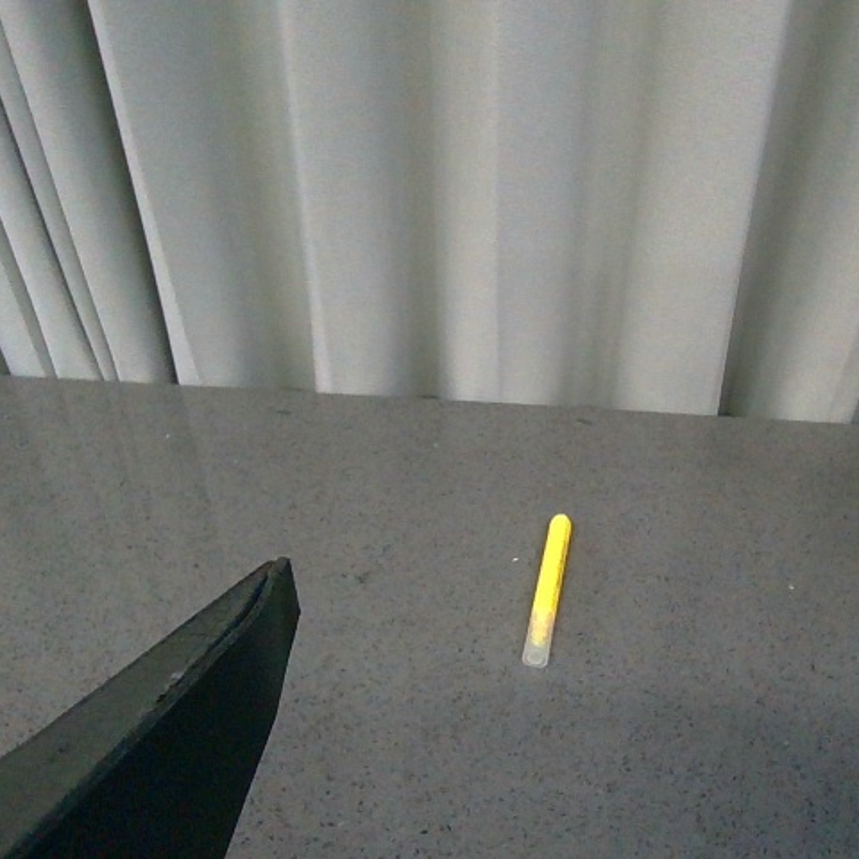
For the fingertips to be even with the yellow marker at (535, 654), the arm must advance 226 mm.
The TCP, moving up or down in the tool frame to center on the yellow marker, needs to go 253 mm down.
